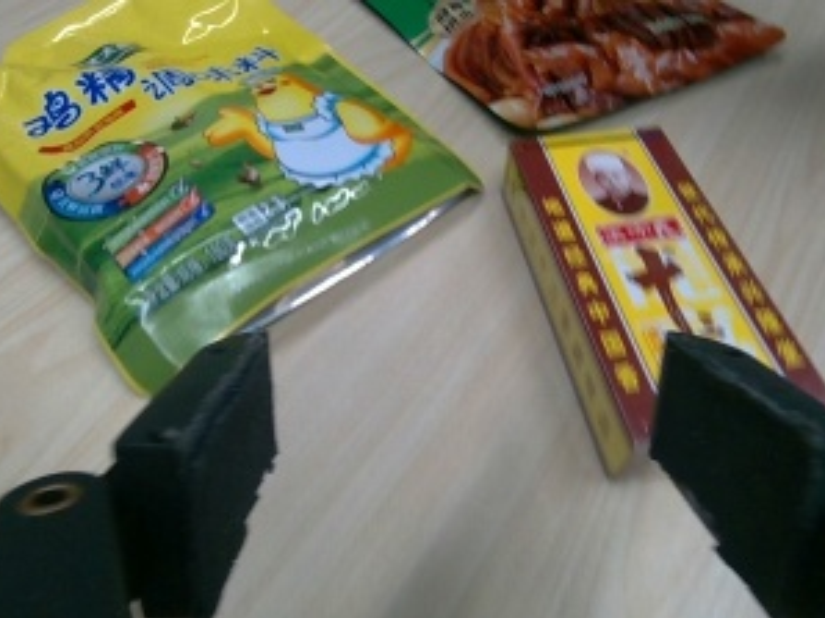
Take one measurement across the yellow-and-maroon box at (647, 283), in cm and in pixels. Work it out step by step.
Actual size ≈ 6.2 cm
Edges: (552, 320), (739, 249)
Apparent size = √((739 − 552)² + (320 − 249)²) = 200 px
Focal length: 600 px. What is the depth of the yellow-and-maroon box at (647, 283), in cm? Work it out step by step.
Distance = focal length × actual size ÷ apparent size = 600 × 6.2 ÷ 200 = 18.6 cm
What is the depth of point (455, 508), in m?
0.16
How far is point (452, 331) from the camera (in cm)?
19.5
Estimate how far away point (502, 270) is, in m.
0.21
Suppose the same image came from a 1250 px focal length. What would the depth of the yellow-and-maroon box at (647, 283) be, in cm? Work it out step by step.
Distance = focal length × actual size ÷ apparent size = 1250 × 6.2 ÷ 200 = 38.8 cm
